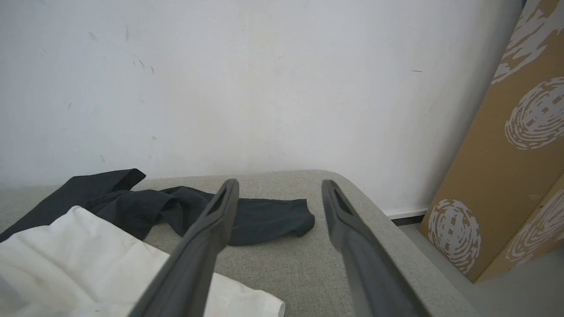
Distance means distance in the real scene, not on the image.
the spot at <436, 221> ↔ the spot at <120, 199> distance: 93cm
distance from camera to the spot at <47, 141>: 45cm
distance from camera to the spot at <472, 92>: 62cm
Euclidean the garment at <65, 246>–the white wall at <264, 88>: 41cm
